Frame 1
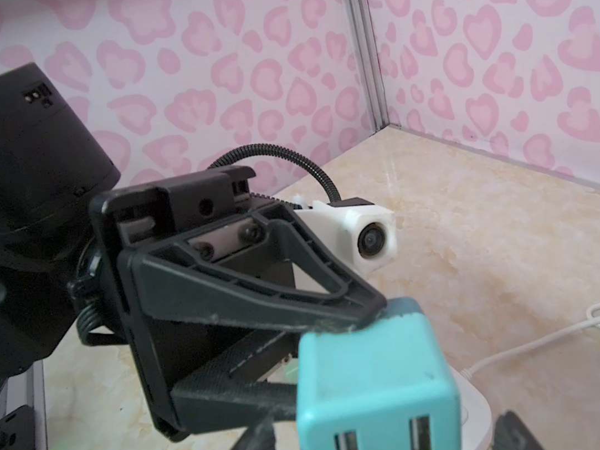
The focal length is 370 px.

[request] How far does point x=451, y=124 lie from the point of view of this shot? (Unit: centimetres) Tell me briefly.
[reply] About 71.0 cm from the camera.
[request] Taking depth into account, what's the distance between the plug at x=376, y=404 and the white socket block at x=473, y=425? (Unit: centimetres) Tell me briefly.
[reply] Around 25.6 cm, point to point.
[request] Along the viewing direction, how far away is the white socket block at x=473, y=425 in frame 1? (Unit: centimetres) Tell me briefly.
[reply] 28.2 cm from the camera.
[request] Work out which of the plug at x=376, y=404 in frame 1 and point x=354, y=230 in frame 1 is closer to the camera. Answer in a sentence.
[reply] That's the plug at x=376, y=404 in frame 1.
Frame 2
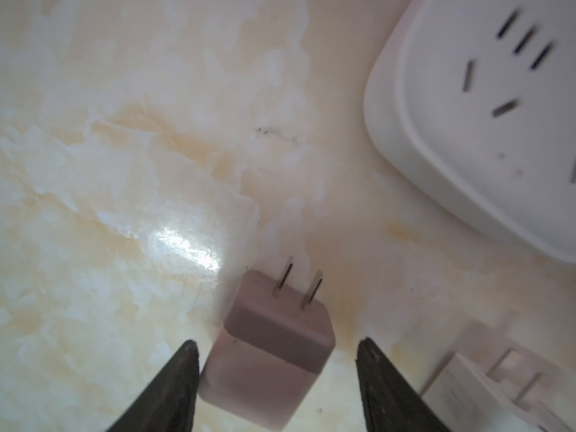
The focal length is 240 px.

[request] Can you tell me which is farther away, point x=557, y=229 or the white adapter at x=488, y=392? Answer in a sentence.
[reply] It's the white adapter at x=488, y=392.
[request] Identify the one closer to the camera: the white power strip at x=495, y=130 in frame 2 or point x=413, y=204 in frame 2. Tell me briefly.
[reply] Should be the white power strip at x=495, y=130 in frame 2.
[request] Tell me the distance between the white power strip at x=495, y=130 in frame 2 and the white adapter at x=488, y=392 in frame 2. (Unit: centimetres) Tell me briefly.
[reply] About 9.3 cm.
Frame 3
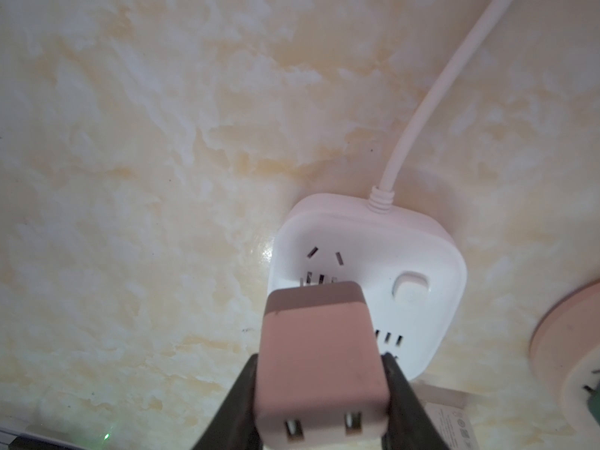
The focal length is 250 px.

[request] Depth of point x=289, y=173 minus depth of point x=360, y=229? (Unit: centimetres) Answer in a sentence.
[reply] Point x=289, y=173 is farther by 2.8 cm.
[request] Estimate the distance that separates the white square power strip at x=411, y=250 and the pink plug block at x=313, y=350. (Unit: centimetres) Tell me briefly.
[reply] roughly 6.3 cm
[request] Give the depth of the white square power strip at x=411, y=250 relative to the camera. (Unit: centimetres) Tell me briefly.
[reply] Estimated at 11.3 cm.
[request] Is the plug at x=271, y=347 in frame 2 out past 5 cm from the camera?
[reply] yep
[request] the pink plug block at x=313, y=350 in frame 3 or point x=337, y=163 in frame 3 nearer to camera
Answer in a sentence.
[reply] That would be the pink plug block at x=313, y=350 in frame 3.
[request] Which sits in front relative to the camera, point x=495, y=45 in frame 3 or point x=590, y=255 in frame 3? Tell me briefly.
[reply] Going with point x=495, y=45 in frame 3.
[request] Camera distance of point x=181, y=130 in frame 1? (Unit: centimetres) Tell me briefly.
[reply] About 72.6 cm.
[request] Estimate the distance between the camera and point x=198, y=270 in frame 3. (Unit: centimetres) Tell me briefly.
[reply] Roughly 18.3 cm from the viewpoint.
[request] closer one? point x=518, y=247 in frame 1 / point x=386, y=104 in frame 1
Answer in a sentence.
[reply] Point x=518, y=247 in frame 1 is closer.
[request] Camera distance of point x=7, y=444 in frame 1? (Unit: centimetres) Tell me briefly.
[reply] 49.0 cm from the camera.
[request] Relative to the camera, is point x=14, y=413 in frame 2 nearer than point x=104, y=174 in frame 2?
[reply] nope
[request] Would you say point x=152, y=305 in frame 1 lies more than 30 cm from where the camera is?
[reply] nope
